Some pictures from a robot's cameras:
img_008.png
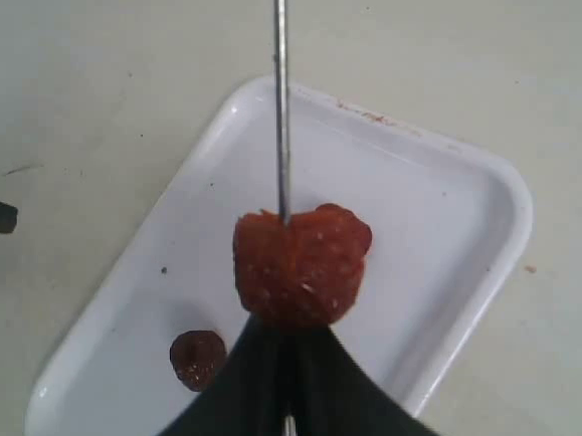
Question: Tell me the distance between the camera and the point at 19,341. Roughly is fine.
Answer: about 14 inches

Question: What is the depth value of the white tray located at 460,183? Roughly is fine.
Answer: about 9 inches

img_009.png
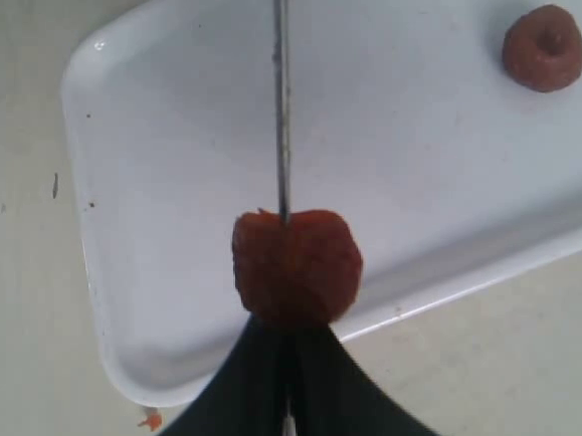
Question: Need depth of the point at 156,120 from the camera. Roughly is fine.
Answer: about 10 inches

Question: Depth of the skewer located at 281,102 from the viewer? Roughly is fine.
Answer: about 9 inches

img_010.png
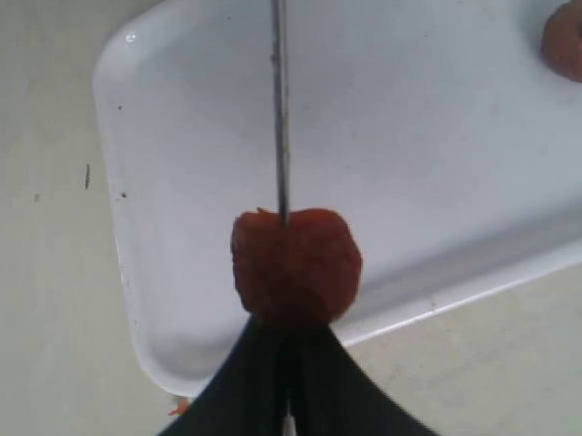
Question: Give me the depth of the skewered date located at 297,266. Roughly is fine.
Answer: about 4 inches

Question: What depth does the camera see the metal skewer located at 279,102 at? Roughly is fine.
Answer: about 9 inches

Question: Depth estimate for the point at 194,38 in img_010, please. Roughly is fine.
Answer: about 10 inches

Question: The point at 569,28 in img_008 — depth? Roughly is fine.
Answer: about 9 inches

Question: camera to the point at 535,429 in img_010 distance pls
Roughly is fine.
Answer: about 6 inches

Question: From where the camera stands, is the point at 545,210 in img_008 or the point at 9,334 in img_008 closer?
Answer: the point at 545,210 in img_008

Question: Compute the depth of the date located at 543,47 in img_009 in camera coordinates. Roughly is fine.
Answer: about 7 inches

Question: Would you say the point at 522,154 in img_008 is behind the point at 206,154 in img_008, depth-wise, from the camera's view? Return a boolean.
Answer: false

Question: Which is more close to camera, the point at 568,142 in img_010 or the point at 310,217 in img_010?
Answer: the point at 310,217 in img_010

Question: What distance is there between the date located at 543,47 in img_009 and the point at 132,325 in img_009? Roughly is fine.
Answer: about 7 inches

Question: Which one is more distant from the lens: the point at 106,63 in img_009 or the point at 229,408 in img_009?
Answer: the point at 106,63 in img_009

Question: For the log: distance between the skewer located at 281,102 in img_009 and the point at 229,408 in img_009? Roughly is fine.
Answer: about 6 inches

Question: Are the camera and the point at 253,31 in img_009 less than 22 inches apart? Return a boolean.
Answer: true

